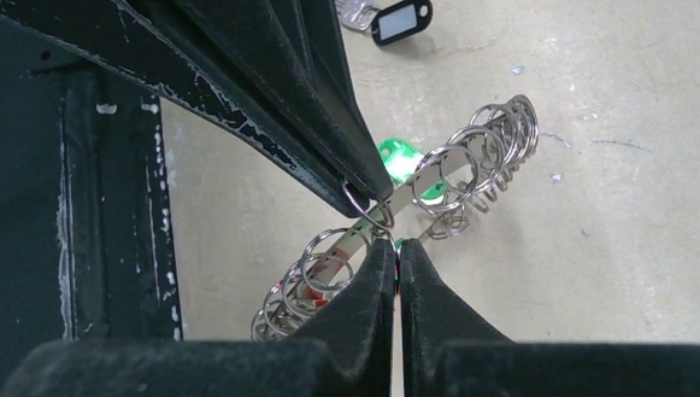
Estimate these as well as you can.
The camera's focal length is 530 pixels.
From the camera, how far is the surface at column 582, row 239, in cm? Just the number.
28.1
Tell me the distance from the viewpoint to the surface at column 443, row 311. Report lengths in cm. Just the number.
9.1
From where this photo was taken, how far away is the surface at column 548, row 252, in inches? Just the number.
11.1
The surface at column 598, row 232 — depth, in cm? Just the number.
28.1
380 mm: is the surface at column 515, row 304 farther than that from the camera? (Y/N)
N
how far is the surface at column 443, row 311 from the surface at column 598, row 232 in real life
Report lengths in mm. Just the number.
226
